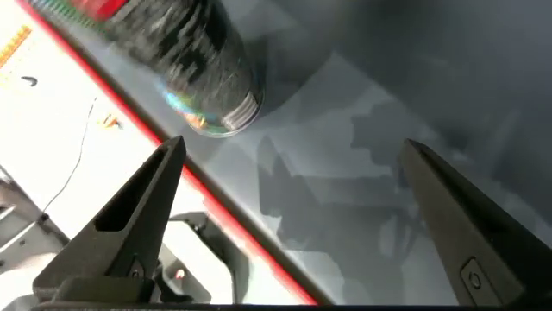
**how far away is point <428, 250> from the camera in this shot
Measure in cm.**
Around 20.9 cm.

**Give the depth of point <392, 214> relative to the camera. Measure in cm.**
It's about 21.7 cm away.

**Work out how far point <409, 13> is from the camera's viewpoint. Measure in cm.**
Maybe 24.6 cm.

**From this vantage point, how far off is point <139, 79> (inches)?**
About 10.0 in.

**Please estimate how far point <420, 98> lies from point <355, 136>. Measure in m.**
0.062 m or so.

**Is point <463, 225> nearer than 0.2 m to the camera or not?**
yes

